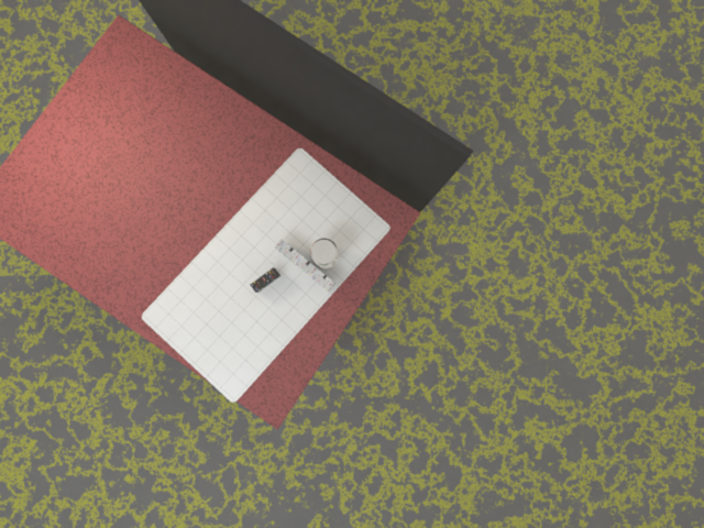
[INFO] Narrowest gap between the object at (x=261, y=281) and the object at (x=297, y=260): 46 millimetres
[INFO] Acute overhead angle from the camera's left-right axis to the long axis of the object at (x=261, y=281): 37°
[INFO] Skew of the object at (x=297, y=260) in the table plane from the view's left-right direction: 39°
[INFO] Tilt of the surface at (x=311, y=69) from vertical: 0°
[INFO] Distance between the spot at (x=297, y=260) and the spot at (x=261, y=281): 123 millimetres
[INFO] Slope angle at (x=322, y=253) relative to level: 0°
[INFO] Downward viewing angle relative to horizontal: 85°
